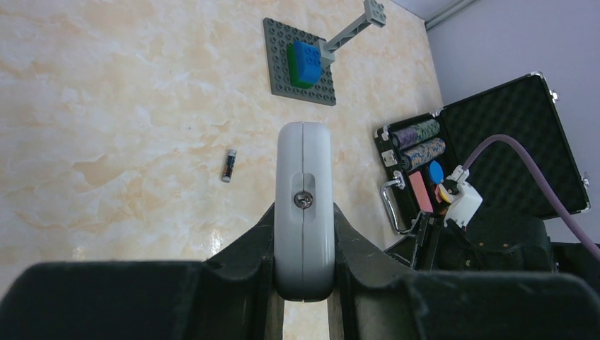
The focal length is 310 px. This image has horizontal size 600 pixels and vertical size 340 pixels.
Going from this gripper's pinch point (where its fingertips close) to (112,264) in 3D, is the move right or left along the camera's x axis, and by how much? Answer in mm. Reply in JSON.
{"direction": "left", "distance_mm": 23}

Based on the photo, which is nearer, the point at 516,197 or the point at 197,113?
the point at 197,113

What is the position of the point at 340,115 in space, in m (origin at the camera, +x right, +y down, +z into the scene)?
(0.064, -0.097, 0.548)

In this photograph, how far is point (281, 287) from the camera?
3.55 inches

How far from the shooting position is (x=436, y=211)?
63.2 cm

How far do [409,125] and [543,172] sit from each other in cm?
30.0

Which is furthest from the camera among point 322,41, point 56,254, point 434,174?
point 434,174

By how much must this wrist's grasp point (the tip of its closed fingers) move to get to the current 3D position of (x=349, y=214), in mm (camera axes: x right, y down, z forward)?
(73, 53, 355)

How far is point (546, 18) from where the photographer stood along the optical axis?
0.704 m

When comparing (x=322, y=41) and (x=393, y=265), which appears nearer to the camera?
(x=393, y=265)

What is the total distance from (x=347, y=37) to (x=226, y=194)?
0.990 feet

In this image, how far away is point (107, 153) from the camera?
1.013 feet

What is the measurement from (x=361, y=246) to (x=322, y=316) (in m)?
0.375

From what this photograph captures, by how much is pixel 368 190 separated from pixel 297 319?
249 mm

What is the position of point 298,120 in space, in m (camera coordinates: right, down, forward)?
(-0.009, -0.079, 0.483)

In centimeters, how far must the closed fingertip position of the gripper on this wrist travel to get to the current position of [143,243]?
23.8

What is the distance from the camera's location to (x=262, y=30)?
47.9 cm

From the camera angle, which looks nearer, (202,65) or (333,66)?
(202,65)

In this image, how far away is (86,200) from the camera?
0.289 metres

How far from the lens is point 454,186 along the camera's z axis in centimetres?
43.2

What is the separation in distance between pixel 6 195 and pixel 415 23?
911mm

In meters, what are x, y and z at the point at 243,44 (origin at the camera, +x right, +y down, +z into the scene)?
(-0.091, -0.185, 0.448)

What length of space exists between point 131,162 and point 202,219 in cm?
9.7

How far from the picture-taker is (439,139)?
666mm

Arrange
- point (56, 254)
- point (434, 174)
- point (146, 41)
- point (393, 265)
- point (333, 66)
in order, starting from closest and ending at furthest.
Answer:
point (393, 265)
point (56, 254)
point (146, 41)
point (333, 66)
point (434, 174)

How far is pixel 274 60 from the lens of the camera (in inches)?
18.37

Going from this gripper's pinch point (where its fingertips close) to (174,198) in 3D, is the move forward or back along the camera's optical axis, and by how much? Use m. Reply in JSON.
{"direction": "forward", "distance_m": 0.190}
